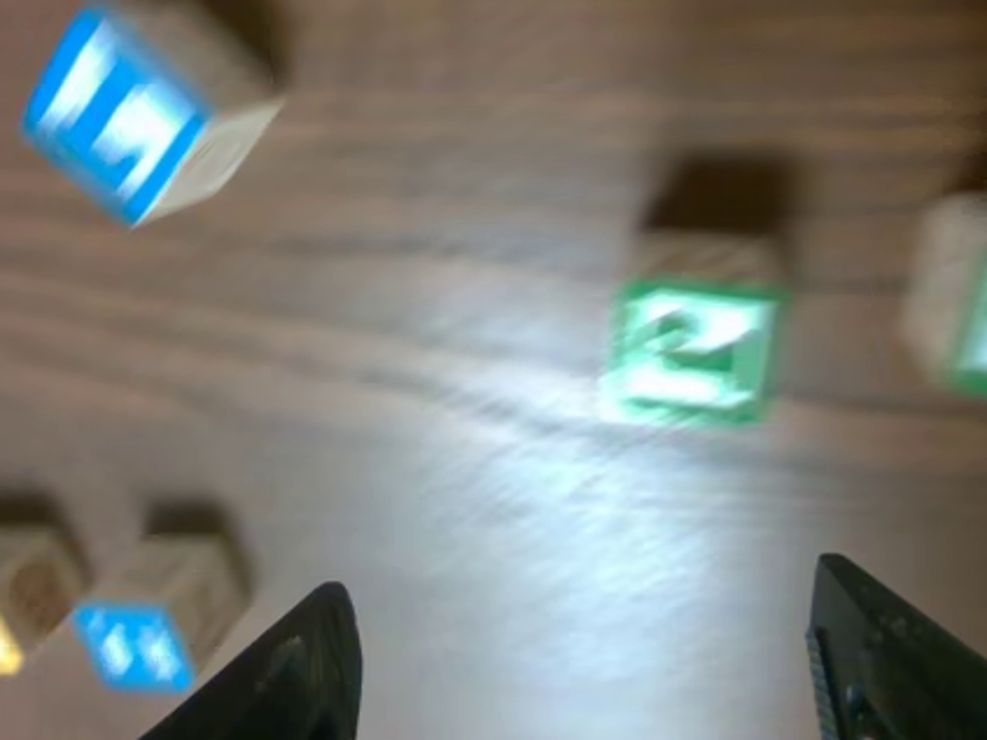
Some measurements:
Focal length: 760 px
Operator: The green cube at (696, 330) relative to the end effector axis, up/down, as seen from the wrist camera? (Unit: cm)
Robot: up: 1.5
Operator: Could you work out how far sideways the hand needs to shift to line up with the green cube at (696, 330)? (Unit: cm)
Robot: right: 2.5
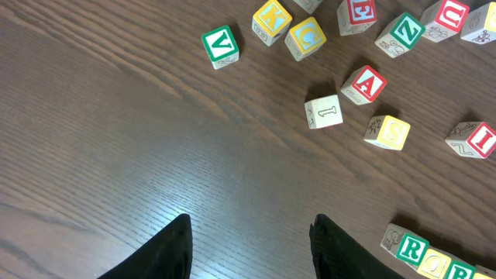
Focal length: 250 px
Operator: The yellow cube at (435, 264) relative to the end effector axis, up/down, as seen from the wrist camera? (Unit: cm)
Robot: down: 16.9
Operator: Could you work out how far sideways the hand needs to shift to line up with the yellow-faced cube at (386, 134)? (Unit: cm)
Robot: right: 14.4
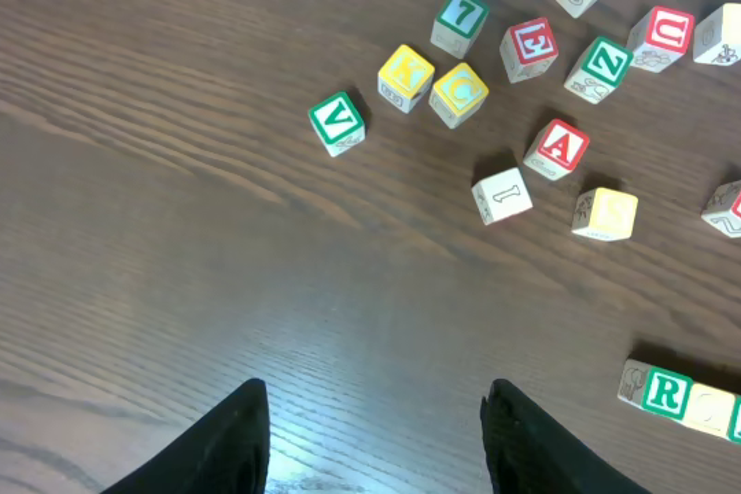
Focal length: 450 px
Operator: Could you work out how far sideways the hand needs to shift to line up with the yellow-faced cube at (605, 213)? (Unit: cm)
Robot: right: 16.1
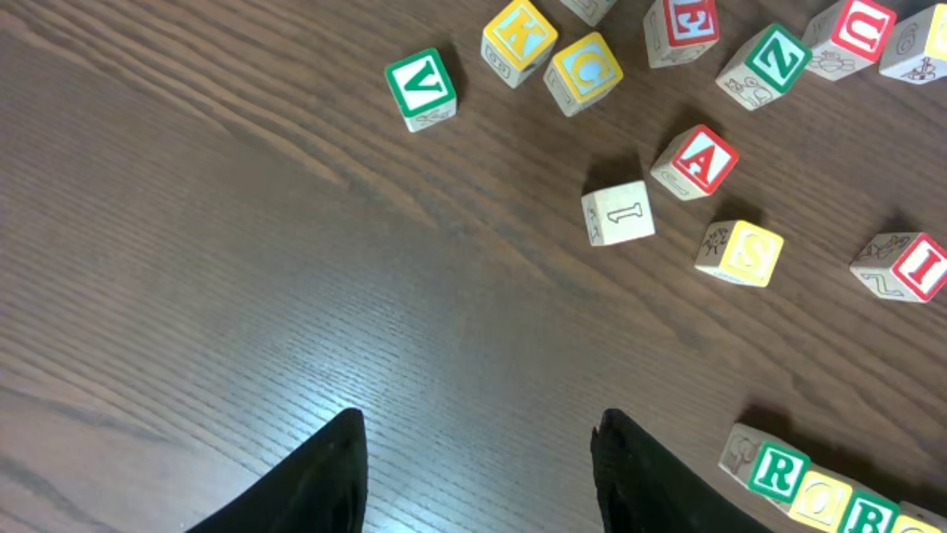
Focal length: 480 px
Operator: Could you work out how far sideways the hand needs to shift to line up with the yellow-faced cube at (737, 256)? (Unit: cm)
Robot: right: 14.4
